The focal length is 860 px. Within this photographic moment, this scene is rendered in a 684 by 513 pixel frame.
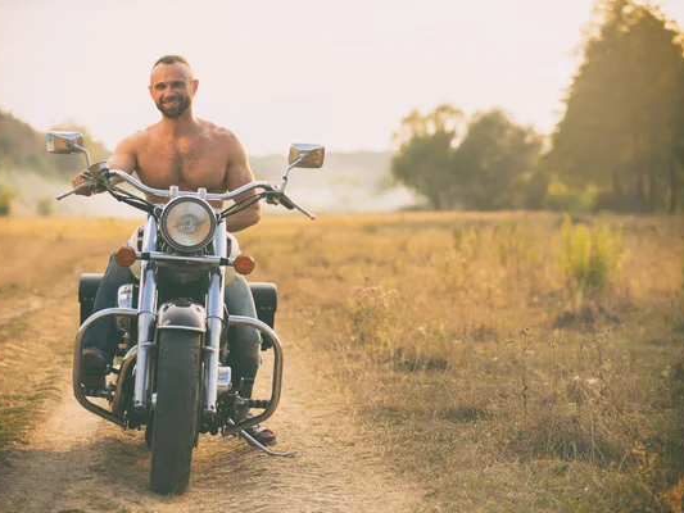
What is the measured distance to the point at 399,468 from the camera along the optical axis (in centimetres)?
487

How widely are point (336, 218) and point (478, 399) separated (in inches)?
1537

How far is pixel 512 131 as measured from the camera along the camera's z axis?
2225 inches

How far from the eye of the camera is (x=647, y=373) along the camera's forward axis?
295 inches

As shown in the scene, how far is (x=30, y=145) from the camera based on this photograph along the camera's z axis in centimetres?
4432

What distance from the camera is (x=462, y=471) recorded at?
15.4ft

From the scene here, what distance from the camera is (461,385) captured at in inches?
259

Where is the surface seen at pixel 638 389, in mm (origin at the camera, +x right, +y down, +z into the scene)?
(2218, 994, 6500)

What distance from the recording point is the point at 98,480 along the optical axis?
14.4 feet

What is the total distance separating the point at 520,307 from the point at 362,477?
7.00 m

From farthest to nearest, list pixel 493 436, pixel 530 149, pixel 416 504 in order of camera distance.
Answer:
1. pixel 530 149
2. pixel 493 436
3. pixel 416 504

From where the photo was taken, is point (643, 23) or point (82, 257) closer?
point (82, 257)

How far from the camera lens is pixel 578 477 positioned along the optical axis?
4.58 metres

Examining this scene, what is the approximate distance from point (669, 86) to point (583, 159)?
5.62 meters

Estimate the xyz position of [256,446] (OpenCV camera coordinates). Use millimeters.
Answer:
(-511, 1131, 5117)

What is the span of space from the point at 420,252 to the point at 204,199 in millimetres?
14760

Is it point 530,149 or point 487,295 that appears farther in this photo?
point 530,149

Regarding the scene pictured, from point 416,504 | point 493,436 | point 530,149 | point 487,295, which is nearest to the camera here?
point 416,504

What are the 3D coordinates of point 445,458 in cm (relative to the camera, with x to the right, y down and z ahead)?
(60, 116, 496)

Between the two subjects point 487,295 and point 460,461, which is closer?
point 460,461

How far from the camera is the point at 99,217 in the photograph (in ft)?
132

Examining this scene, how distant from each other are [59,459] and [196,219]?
1.74m

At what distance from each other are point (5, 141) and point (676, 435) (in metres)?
38.5
